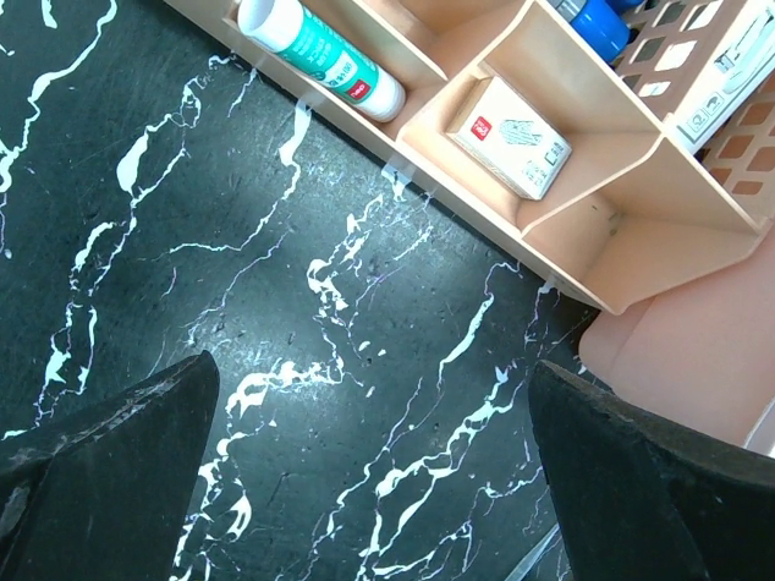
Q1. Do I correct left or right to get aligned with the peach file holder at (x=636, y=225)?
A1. Right, no doubt.

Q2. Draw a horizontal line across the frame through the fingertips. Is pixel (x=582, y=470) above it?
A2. No.

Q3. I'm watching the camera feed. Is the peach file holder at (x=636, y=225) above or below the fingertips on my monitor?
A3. In the photo, the peach file holder at (x=636, y=225) is above the fingertips.

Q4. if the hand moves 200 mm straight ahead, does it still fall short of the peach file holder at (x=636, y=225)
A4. No.

